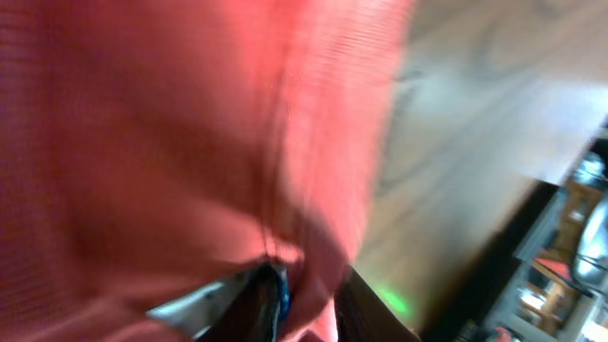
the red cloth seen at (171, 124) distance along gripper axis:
0.009 m
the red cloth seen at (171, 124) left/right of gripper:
left
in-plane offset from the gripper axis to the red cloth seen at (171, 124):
0.035 m left, 0.047 m up
